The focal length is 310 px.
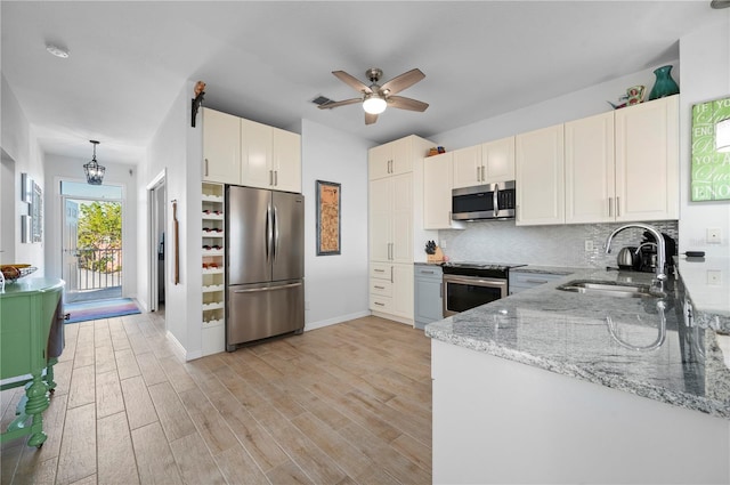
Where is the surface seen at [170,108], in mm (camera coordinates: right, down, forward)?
(-2268, -1556, 3580)

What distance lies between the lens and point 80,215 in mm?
5898

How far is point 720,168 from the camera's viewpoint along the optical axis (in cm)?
225

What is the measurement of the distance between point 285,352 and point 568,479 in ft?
9.37

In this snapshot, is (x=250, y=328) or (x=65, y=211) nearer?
(x=250, y=328)

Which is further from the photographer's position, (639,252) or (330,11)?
(639,252)

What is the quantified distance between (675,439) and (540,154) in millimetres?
3193

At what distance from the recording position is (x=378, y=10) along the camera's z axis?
2100 mm

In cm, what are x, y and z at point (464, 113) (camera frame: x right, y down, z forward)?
(124, -160, 381)

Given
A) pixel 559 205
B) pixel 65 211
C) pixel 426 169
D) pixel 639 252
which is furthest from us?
pixel 65 211

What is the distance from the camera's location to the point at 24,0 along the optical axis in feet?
6.54

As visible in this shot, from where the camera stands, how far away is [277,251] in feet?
11.7

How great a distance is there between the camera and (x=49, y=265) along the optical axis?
5.30 meters

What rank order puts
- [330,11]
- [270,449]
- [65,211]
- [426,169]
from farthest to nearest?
[65,211] > [426,169] > [330,11] > [270,449]

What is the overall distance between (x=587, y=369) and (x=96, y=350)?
4.34 metres

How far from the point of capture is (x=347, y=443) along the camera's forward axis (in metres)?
1.78

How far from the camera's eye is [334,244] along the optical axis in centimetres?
425

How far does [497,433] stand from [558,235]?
3167mm

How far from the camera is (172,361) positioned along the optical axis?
9.81ft

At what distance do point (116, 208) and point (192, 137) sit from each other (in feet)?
15.0

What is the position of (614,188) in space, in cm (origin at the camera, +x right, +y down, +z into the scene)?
(226, -49, 279)

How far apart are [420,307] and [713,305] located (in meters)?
3.48

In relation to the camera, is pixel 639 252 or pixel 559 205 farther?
pixel 559 205
